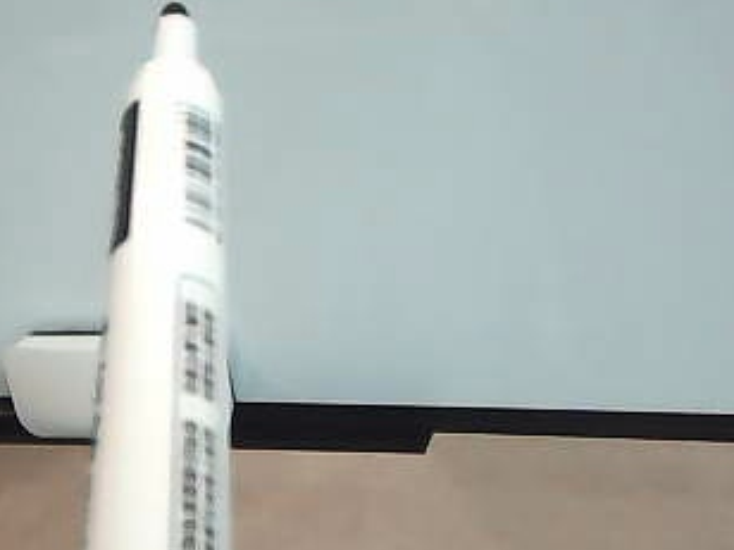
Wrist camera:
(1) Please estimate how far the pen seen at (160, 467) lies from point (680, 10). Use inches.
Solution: 17
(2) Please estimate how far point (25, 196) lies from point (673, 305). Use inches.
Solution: 13
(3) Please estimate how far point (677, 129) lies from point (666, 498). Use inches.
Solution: 48
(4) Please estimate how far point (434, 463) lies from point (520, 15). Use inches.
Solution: 53
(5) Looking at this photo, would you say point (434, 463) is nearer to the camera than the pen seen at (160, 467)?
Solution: nope
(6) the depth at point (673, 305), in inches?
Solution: 22
